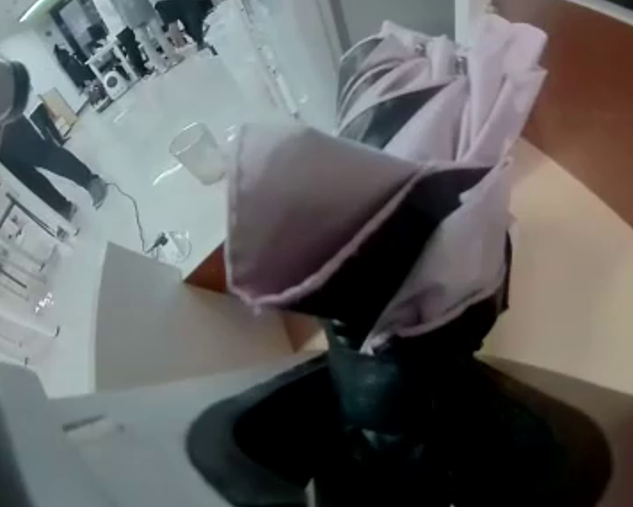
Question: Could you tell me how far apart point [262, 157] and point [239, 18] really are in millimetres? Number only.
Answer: 847

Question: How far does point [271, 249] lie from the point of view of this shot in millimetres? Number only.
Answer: 60

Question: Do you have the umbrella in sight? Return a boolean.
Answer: true

